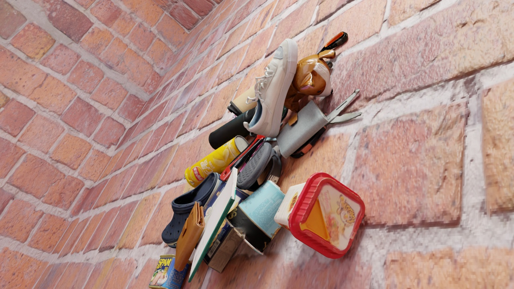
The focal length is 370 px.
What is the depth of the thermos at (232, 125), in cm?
112.0
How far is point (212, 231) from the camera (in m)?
0.768
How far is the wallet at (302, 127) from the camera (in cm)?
86.9
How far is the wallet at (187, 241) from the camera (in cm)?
87.7
